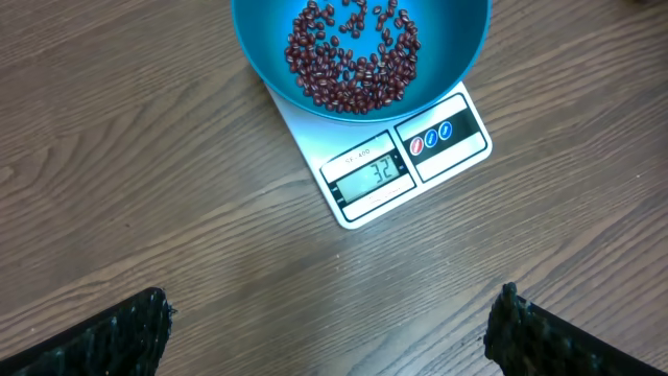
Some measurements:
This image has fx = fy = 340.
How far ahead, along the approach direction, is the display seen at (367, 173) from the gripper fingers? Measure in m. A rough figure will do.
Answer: roughly 0.20 meters
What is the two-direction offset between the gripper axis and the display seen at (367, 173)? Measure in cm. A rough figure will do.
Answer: right: 3 centimeters and down: 4 centimeters
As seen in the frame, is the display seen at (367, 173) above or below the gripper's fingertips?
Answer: above
